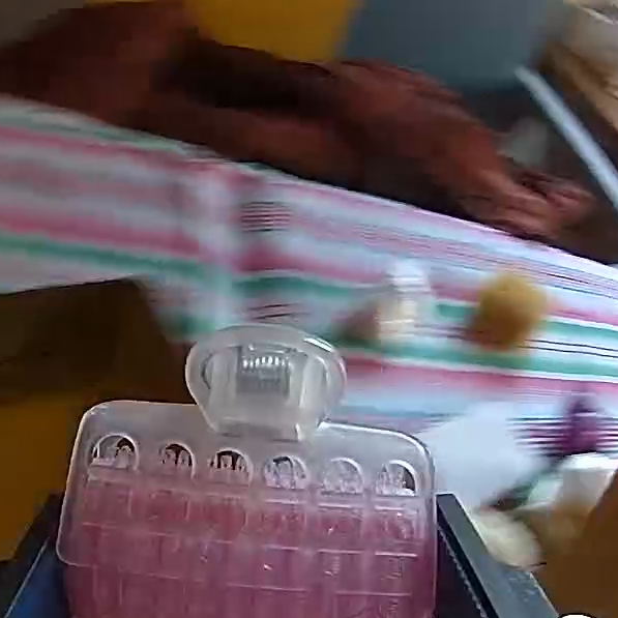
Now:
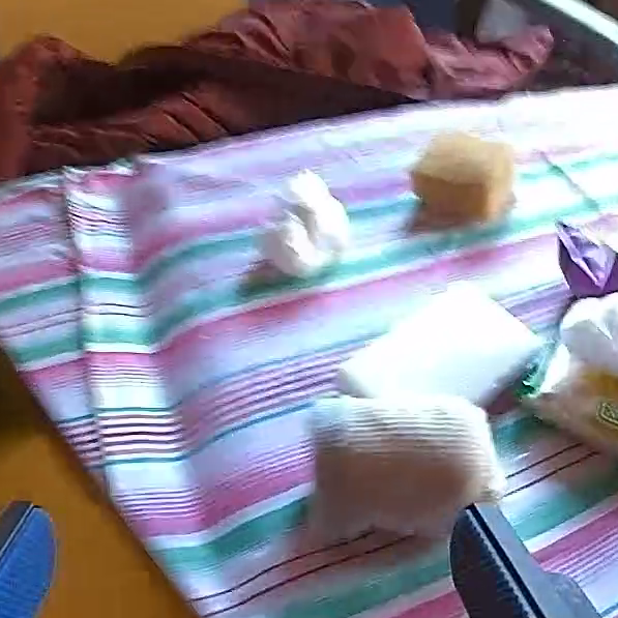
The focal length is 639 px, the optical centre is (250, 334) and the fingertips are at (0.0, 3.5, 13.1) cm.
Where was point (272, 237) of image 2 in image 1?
[369, 302]
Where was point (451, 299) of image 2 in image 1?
[486, 411]
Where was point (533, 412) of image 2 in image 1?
[522, 519]
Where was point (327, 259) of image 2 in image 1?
[399, 337]
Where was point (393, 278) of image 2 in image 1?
[440, 372]
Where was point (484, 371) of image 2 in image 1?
[497, 477]
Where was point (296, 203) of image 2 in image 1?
[396, 281]
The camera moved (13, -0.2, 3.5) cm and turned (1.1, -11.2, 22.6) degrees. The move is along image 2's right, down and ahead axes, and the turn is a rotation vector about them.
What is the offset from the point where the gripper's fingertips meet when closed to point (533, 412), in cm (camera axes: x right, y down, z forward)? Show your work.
Same point in image 1: (522, 519)
Lens distortion: too large to triangulate
Estimated depth: about 27.7 cm
Right of the camera: about 13.3 cm
Down from the camera: about 3.6 cm
From the fingertips = (right, down, depth) - fingertips = (13.3, 3.6, 27.7) - (0.0, 3.5, 13.1) = (13.3, 0.1, 14.6) cm
If I closed now, would that point be between the fingertips? no
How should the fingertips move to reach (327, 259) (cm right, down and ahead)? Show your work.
Same point in image 1: (399, 337)
Lens distortion: small
With the camera's turn undone = (399, 337) rotated by (-1.1, 11.2, -22.6) degrees = (527, 263)
Shift in x = 527 - 327 = 200 px
Pixels from centre = 527 - 250 = 277 px
Depth = (focal length * move right - pixels from centre * move ahead) / shift = (639 * 13 - 277 * 3.5) / 200 = (8307 - 969.5) / 200 = 7337.5 / 200 = 36.7 cm
Right of the camera = (x - centre x) * depth / focal length = (327 - 250) * 36.7 / 639 = 4.4 cm
Down from the camera = (y - centre y) * depth / focal length = (259 - 334) * 36.7 / 639 = -4.3 cm
From the fingertips = (right, down, depth) - fingertips = (4.4, -4.3, 36.7) - (0.0, 3.5, 13.1) = (4.4, -7.8, 23.6) cm
If I closed now, would that point be between the fingertips? no
